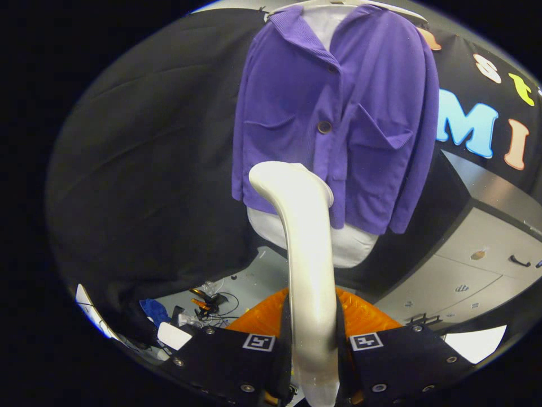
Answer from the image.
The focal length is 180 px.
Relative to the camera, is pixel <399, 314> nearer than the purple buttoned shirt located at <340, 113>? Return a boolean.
False

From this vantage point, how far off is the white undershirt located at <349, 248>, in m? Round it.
0.34 m

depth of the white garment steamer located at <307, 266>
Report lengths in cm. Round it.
11 cm

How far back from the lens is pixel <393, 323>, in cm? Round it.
7 cm

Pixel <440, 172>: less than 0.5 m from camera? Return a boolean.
True

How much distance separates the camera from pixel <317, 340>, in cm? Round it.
8 cm

